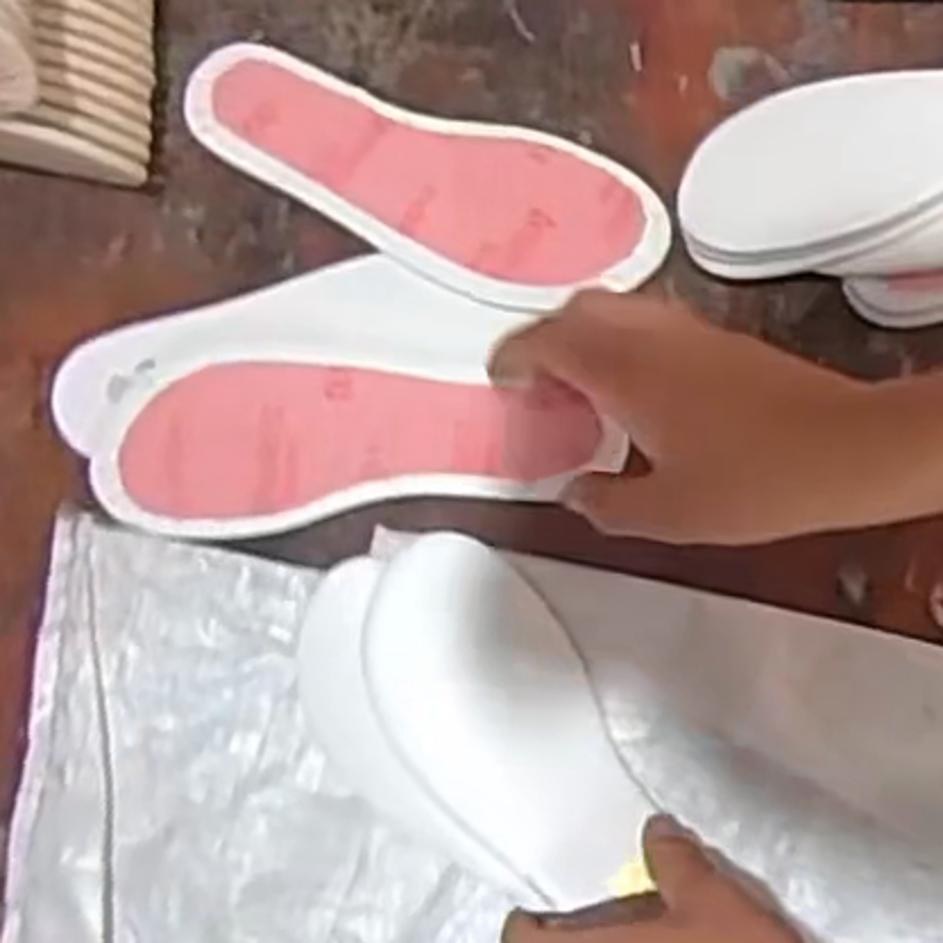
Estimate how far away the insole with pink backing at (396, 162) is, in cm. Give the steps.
Edge pixels: (182, 113), (664, 262)
Real size ≈ 22.0 cm
Apparent size = √((664 - 182)² + (262 - 113)²) = 505 px
Focal length ≈ 1400 px
Distance from the camera = focal length · real size / apparent size = 1400 · 22.0 / 505 = 61.0 cm
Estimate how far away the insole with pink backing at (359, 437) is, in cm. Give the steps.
Edge pixels: (93, 481), (610, 431)
Real size ≈ 21.8 cm
Apparent size = √((610 - 93)² + (481 - 431)²) = 519 px
Distance from the camera = focal length · real size / apparent size = 1400 · 21.8 / 519 = 58.8 cm
